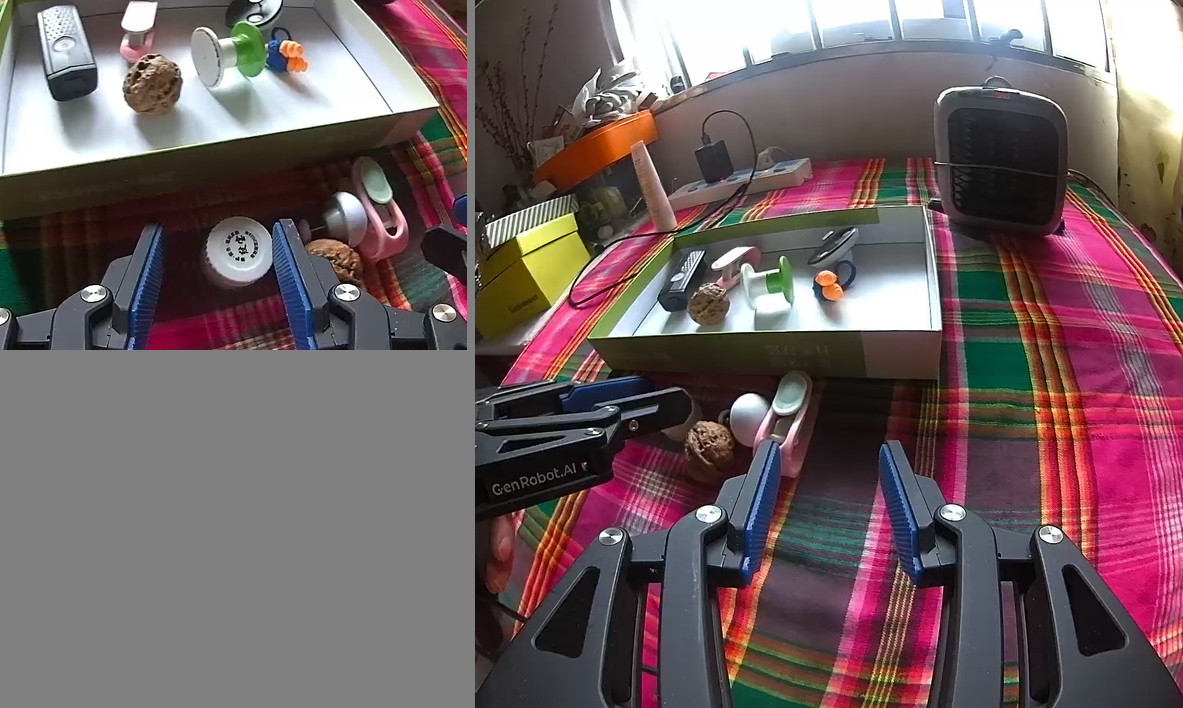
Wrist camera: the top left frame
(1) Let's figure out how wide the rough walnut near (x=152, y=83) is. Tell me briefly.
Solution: Approximately 2.8 cm.
